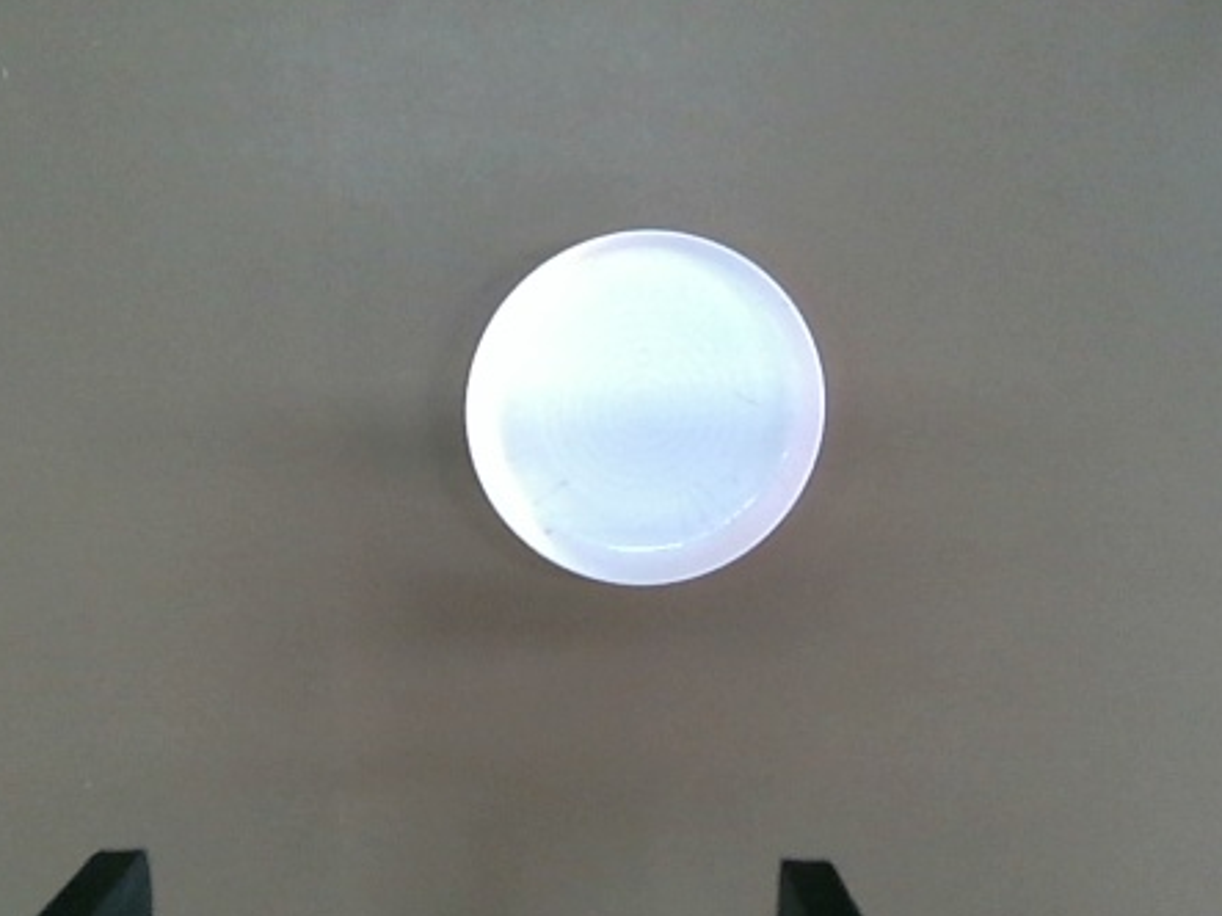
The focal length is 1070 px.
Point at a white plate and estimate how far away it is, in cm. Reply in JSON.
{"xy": [644, 395], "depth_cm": 56.2}
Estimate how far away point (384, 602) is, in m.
0.59
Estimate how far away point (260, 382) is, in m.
0.56
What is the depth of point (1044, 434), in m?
0.57
